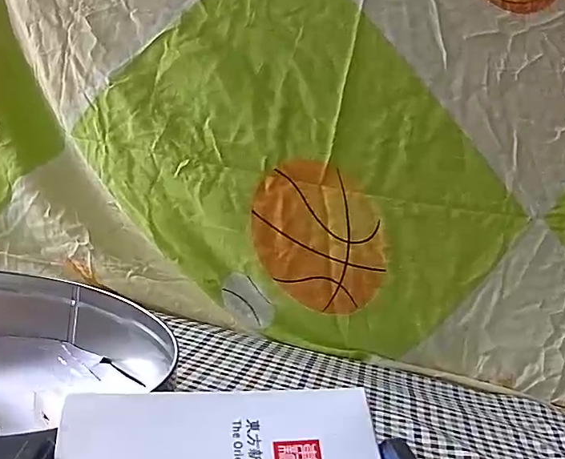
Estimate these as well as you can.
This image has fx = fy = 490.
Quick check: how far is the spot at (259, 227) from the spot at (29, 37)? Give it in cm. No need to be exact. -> About 38 cm
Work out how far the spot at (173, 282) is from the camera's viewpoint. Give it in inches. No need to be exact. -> About 22 in
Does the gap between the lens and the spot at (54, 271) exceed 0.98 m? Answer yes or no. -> No
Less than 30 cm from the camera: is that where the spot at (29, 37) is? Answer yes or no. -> No
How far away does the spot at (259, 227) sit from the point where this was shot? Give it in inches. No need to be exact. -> About 21 in
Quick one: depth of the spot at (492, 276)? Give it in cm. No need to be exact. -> About 51 cm
